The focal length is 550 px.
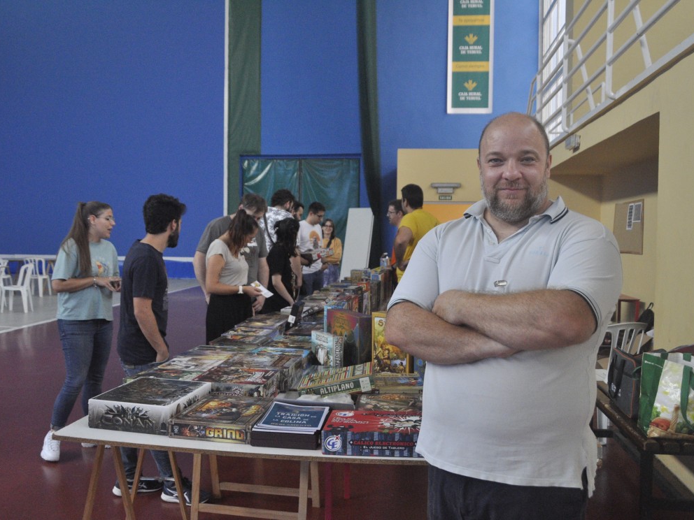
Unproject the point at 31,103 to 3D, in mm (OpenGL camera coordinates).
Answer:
(-7465, 3712, -12885)

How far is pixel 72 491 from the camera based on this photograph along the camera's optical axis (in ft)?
9.52

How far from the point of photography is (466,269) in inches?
56.5

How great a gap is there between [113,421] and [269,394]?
61 cm

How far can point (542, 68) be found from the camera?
6.01 m

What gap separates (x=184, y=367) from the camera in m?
2.47

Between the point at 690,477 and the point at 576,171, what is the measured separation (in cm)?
407

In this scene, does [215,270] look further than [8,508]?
Yes

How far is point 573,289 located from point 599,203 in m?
6.25

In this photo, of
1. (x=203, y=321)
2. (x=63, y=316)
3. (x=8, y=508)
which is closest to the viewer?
(x=8, y=508)

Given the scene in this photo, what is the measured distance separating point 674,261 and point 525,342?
1.96m

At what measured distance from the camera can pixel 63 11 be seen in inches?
497

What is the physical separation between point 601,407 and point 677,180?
118cm

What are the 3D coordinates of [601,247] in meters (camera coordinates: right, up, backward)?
(0.60, 0.03, -1.32)

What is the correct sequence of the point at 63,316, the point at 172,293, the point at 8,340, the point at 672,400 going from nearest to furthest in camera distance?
the point at 672,400 → the point at 63,316 → the point at 8,340 → the point at 172,293

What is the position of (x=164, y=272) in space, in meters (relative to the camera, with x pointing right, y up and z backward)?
(-0.97, -0.06, -2.91)

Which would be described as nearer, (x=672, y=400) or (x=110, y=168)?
(x=672, y=400)

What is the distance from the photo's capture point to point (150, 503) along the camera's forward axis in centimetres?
279

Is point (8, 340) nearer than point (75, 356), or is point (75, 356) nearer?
point (75, 356)

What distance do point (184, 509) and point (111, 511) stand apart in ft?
1.64

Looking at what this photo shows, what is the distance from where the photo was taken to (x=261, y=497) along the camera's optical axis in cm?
287

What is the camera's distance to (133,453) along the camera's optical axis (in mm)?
2849

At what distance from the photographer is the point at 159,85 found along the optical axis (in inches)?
488
